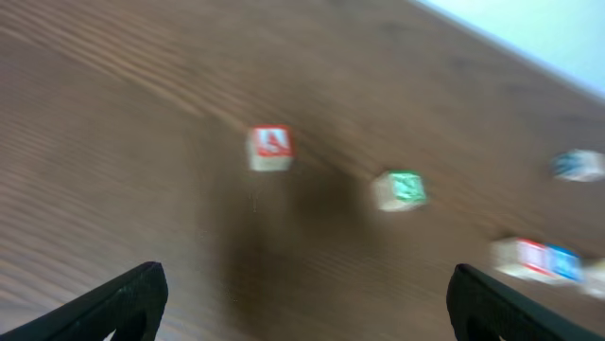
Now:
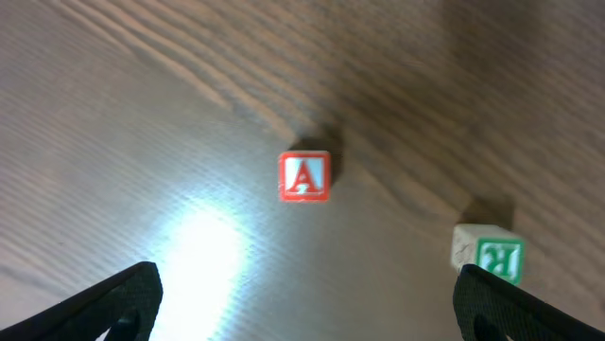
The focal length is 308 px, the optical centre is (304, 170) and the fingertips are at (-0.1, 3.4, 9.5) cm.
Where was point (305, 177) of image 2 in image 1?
[274, 141]
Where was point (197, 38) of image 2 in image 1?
[176, 74]
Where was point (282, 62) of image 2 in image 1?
[239, 90]
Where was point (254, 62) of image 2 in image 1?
[220, 89]
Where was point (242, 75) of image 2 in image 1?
[212, 96]
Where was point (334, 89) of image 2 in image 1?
[276, 105]
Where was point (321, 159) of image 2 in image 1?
[284, 130]
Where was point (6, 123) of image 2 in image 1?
out of view
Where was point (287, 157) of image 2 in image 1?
[259, 129]
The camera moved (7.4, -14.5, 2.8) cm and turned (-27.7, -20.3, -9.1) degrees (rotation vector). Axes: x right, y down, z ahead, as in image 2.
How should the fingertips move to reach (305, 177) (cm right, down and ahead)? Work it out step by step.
In image 1: (274, 141)
Lens distortion: small
With the camera's turn undone = (274, 141) rotated by (27.7, 20.3, 9.1) degrees = (412, -32)
Parallax in y = -32 - 177 = -209 px
Pixels from centre = -32 - 170 = -202 px
Depth = (focal length · move down - pixels from centre · move ahead) / parallax = (308 · (-14.5) - (-202) · 2.8) / (-209) = (-4466 - (-565.6)) / (-209) = -3900.4 / (-209) = 18.7 cm
Right of the camera = (x - centre x) · depth / focal length = (305 - 304) · 18.7 / 308 = 0.1 cm
Down from the camera = (y - centre y) · depth / focal length = (177 - 170) · 18.7 / 308 = 0.4 cm
Offset = (right, down, depth) - fingertips = (0.1, 0.4, 18.7) - (-0.1, 3.4, 9.5) = (0.2, -3.0, 9.2) cm
Is that point where the fingertips would close? no
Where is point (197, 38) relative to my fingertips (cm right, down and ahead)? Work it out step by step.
In image 1: (176, 74)
Lens distortion: small
With the camera's turn undone = (176, 74) rotated by (27.7, 20.3, 9.1) degrees = (306, -136)
Parallax in y = -136 - 38 = -174 px
Pixels from centre = -136 - 170 = -306 px
Depth = (focal length · move down - pixels from centre · move ahead) / parallax = (308 · (-14.5) - (-306) · 2.8) / (-174) = (-4466 - (-856.8)) / (-174) = -3609.2 / (-174) = 20.7 cm
Right of the camera ≈ -7.3 cm
Down from the camera ≈ -9.0 cm
Offset = (right, down, depth) - fingertips = (-7.3, -9.0, 20.7) - (-0.1, 3.4, 9.5) = (-7.2, -12.4, 11.2) cm
Is that point where the fingertips would close? no
